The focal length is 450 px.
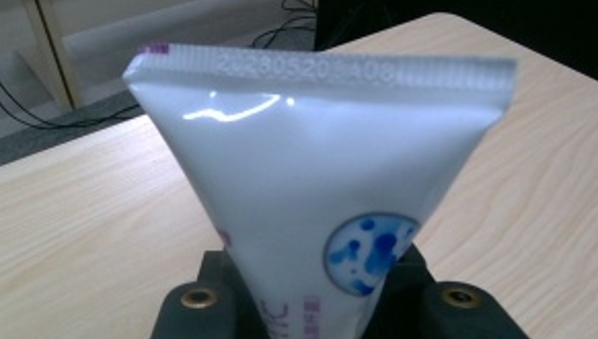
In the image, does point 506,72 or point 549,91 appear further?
point 549,91

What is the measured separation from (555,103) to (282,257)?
458 millimetres

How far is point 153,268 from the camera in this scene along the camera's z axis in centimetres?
27.0

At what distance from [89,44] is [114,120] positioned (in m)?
0.488

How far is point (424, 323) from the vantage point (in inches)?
2.84

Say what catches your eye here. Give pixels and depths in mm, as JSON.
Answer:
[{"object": "white tube", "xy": [311, 200], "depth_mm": 59}]

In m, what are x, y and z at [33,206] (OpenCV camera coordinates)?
(-0.185, 0.026, 0.296)

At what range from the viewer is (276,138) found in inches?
2.24

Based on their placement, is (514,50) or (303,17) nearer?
(514,50)

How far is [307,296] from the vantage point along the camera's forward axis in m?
0.068

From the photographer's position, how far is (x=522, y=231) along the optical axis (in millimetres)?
321

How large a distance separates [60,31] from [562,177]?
135.3cm

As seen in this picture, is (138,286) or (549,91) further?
(549,91)

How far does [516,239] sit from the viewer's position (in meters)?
0.315

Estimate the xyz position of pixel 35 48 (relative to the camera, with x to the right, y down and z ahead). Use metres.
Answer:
(-0.786, -0.362, 1.292)

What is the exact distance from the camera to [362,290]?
0.067 meters

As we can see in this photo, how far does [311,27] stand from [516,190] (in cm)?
181.2

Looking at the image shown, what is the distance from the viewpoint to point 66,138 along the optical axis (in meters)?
1.323
